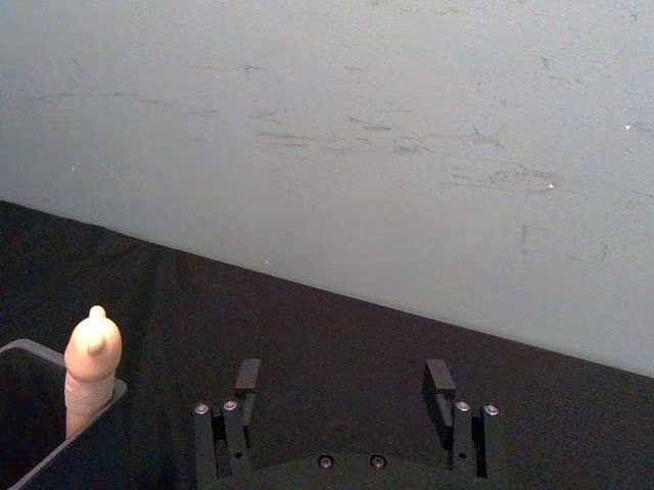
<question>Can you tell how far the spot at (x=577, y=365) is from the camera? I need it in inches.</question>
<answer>The camera is 13.7 inches from the spot at (x=577, y=365).</answer>
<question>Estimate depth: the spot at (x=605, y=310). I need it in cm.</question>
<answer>The spot at (x=605, y=310) sits about 34.6 centimetres away.</answer>
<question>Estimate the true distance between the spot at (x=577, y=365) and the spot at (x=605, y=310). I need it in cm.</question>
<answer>5.4 centimetres</answer>
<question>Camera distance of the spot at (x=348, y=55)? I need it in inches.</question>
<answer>About 13.3 inches from the camera.</answer>
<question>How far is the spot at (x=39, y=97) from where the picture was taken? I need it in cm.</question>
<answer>Somewhere near 49.2 centimetres.</answer>
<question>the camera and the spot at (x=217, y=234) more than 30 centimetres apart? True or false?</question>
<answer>True</answer>
